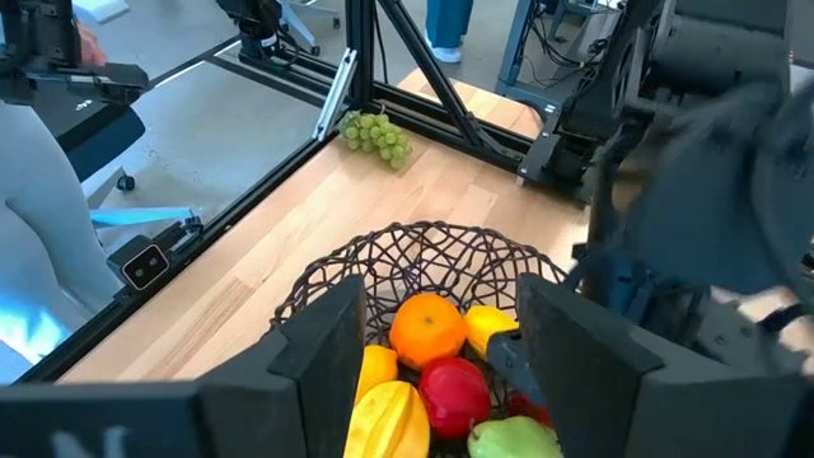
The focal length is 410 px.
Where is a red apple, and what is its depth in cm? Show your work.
Position in the image: (453, 388)
Edges: (426, 406), (487, 385)
Size in the image = √((487 - 426)² + (406 - 385)²) = 65 px
Actual size ≈ 5.8 cm
Depth = focal length × actual size / size in the image = 410 × 5.8 / 65 = 36.6 cm
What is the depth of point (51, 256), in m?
0.74
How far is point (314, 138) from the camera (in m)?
0.68
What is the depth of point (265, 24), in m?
0.76
